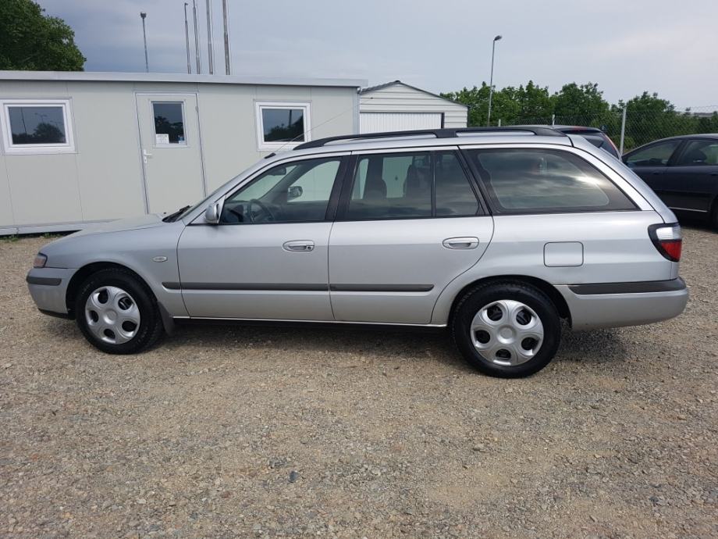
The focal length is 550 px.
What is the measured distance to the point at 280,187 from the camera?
4.14 meters

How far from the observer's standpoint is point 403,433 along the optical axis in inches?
125

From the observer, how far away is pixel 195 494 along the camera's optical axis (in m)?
2.66

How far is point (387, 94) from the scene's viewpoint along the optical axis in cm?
1723

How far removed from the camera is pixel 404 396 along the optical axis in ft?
11.9

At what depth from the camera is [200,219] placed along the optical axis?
4.14 metres

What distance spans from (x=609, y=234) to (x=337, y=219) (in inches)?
70.9

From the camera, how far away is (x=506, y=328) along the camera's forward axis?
369 centimetres

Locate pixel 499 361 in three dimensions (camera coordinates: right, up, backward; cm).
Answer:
(97, -63, -379)

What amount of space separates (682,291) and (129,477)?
3.47 m

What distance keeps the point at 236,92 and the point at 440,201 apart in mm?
7448

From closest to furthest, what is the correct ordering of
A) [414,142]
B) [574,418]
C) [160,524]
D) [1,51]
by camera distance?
[160,524] → [574,418] → [414,142] → [1,51]

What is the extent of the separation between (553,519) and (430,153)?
2.44 m

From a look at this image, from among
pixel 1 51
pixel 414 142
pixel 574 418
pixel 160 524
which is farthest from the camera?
pixel 1 51

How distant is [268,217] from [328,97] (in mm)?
7137

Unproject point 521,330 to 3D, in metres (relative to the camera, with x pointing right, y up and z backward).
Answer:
(1.08, -0.41, -3.67)

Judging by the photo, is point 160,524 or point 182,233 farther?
point 182,233

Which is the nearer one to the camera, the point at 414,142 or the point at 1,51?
the point at 414,142

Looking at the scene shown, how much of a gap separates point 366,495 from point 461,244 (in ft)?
5.71

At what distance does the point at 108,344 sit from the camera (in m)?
4.31

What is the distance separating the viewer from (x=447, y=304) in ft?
12.4

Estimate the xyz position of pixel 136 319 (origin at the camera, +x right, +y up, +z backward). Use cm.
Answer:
(-172, -39, -426)

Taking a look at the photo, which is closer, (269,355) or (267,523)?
(267,523)
